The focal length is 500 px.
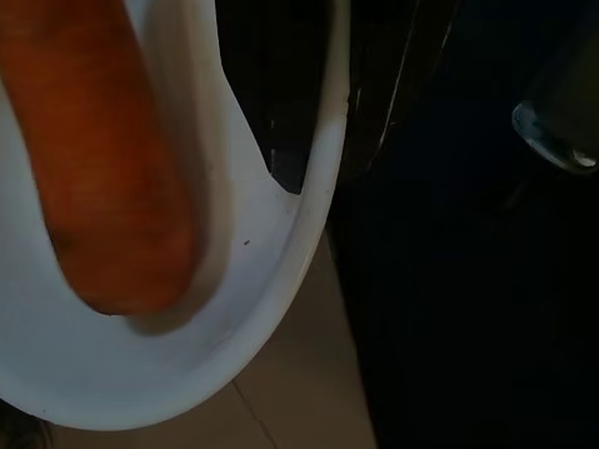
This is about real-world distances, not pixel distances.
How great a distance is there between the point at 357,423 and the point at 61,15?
2.623ft

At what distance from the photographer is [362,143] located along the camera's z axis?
74mm

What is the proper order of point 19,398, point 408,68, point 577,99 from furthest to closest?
1. point 577,99
2. point 19,398
3. point 408,68

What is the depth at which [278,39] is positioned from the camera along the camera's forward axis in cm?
6.4

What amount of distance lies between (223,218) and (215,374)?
4.5cm

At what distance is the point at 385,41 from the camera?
6.3 cm

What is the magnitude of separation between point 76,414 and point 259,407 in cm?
79.1

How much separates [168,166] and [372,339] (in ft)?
2.348

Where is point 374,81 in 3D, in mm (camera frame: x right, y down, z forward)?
(10, -19, 67)

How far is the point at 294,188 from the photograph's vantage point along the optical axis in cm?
8.3

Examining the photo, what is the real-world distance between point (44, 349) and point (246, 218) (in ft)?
0.201

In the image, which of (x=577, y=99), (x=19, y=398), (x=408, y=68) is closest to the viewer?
(x=408, y=68)

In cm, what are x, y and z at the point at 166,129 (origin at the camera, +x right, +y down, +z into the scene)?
(-3.4, -2.4, 12.6)

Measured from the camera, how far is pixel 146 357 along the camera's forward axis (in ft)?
0.381

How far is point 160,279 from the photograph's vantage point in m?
0.110

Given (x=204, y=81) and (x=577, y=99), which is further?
(x=577, y=99)

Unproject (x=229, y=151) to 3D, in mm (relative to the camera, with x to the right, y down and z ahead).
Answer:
(-18, -18, 126)

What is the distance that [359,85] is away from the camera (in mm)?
67

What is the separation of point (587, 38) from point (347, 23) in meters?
0.241

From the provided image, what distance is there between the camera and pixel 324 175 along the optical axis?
0.071 m

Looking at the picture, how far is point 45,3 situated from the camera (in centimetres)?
10.0

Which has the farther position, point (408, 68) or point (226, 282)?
point (226, 282)

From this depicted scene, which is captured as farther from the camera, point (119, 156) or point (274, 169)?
point (119, 156)
